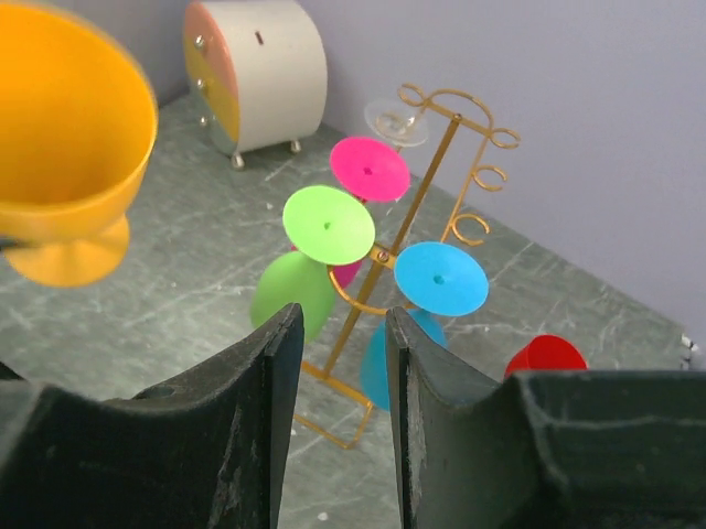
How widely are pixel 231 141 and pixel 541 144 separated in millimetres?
530

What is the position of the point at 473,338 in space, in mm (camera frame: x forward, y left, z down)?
(716, -186, 128)

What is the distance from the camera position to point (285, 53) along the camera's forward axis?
2.234 ft

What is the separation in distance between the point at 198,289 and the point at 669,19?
73.1 centimetres

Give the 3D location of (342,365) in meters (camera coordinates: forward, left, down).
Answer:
(0.641, 0.028, 0.154)

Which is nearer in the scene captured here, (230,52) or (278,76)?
(230,52)

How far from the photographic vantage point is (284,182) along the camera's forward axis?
2.714 ft

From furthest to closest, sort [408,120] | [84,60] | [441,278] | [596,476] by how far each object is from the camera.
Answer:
[408,120], [441,278], [84,60], [596,476]

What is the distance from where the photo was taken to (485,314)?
2.461 ft

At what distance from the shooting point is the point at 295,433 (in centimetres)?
57.1

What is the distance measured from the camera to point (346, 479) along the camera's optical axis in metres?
0.552

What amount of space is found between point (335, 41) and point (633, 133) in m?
0.530

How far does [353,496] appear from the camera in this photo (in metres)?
0.543

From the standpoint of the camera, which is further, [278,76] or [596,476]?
[278,76]

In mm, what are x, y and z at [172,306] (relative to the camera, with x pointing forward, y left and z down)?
(636, 278, 67)

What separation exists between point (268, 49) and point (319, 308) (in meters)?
0.464

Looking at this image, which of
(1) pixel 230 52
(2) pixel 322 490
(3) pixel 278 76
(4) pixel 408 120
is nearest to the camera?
(4) pixel 408 120

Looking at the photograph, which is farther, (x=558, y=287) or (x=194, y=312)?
(x=558, y=287)

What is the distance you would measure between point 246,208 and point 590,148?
58.5 centimetres

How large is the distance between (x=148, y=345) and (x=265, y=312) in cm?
27.7

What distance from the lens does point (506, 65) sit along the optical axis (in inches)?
26.48

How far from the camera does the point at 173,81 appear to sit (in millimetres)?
909

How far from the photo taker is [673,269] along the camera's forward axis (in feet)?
2.483
